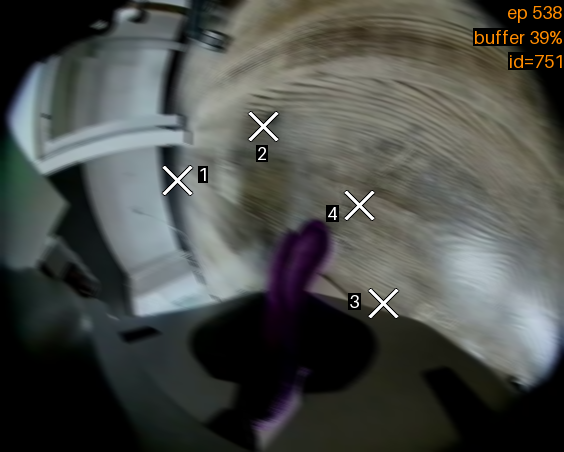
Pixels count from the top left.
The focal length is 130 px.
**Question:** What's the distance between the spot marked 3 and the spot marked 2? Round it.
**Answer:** 26 centimeters

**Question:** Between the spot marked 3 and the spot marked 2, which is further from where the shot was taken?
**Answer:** The spot marked 2

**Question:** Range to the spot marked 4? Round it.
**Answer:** 11 centimeters

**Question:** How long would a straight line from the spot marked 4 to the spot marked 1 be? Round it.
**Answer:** 107 centimeters

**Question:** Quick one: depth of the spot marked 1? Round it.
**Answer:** 74 centimeters

